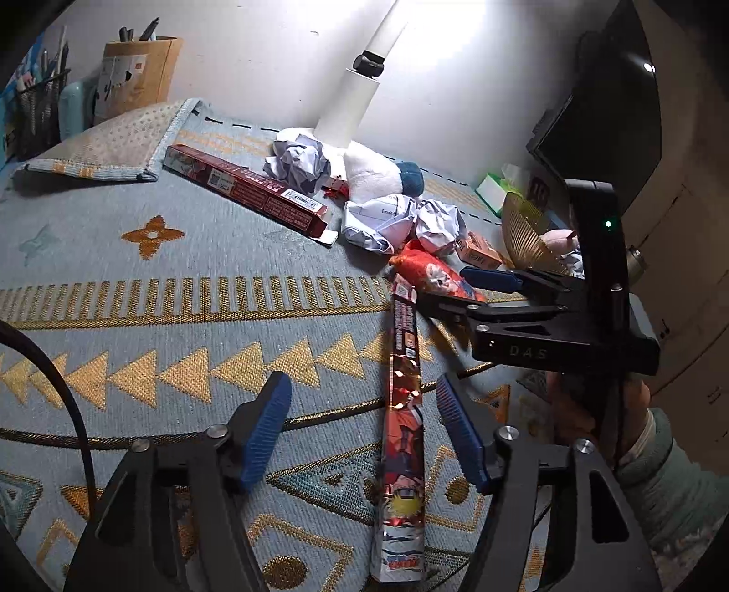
- Looking at this photo, what's the depth of the point at <255, 300>?
- 148 millimeters
- Looking at this photo, what's the depth of the point at <212, 267>?
- 147 millimeters
- Looking at this photo, what's the depth of the point at <543, 205>?
- 582 millimeters
- Looking at this photo, what's the depth of the point at <465, 274>?
- 244 millimeters
- Looking at this photo, what's the depth of the point at <302, 275>?
- 176 millimeters
- Looking at this photo, what's the depth of the point at <526, 334>?
- 128 millimeters
- How far away from the viewer does the point at <383, 221> sit?
- 220 millimeters
- Give me the direct distance from the point at <526, 334> to the point at <543, 205>.
- 653 millimeters
